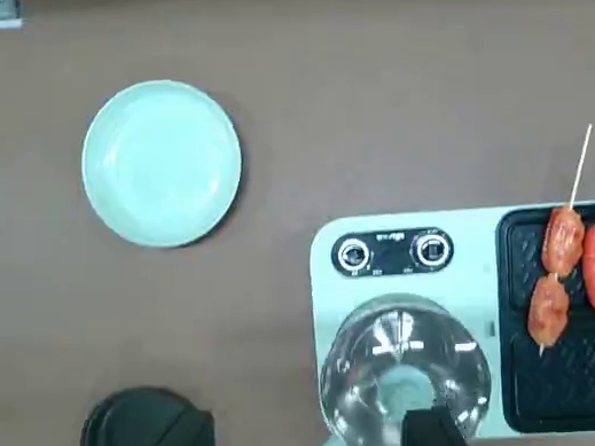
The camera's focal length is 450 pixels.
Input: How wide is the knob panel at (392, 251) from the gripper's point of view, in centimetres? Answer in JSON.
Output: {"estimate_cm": 4.9}
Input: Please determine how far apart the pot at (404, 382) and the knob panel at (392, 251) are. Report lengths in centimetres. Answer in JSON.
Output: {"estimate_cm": 15.9}
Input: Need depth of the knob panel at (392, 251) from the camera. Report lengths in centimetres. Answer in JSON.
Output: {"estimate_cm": 49.1}
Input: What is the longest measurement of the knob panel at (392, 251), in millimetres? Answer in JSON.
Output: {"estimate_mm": 134}
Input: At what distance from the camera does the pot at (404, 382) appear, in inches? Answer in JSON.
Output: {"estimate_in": 15.2}
